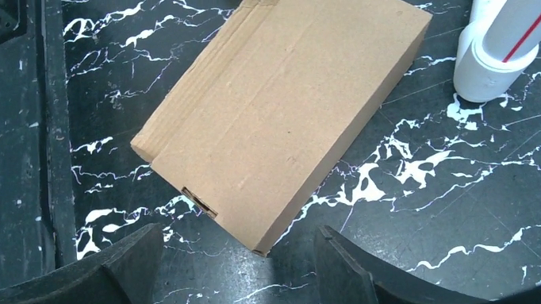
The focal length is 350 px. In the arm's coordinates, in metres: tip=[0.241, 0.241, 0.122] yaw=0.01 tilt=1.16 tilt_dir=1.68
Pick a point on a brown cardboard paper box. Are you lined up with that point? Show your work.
Brown cardboard paper box: at (261, 117)
Where the gripper would land if lowered vertically: (263, 247)
Error right in the image ~ 0.003 m
Error up in the image ~ 0.080 m
Image right, in the arm's axes = (cos(yaw), sin(yaw)) = (cos(0.01), sin(0.01)) = (1.000, 0.010)
Image up, in the arm's axes = (-sin(yaw), cos(yaw)) = (-0.010, 1.000)
Move = error right * image right + error up * image up = 0.003 * (1.000, 0.010) + 0.080 * (-0.010, 1.000) = (0.002, 0.080) m
New position = tip + move = (0.241, 0.241) + (0.002, 0.080) = (0.243, 0.321) m
Distance to move = sqrt(0.002**2 + 0.080**2) = 0.080 m
Lined up (within 0.02 m)? 0.080 >= 0.02, so no
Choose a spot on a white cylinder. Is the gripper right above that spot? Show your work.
White cylinder: at (529, 15)
Where the gripper would land if lowered vertically: (263, 247)
Error right in the image ~ 0.136 m
Error up in the image ~ 0.094 m
Image right, in the arm's axes = (cos(yaw), sin(yaw)) = (cos(0.01), sin(0.01)) = (1.000, 0.010)
Image up, in the arm's axes = (-sin(yaw), cos(yaw)) = (-0.010, 1.000)
Move = error right * image right + error up * image up = 0.136 * (1.000, 0.010) + 0.094 * (-0.010, 1.000) = (0.135, 0.095) m
New position = tip + move = (0.241, 0.241) + (0.135, 0.095) = (0.376, 0.336) m
Distance to move = sqrt(0.135**2 + 0.095**2) = 0.165 m
Lined up (within 0.02 m)? 0.165 >= 0.02, so no
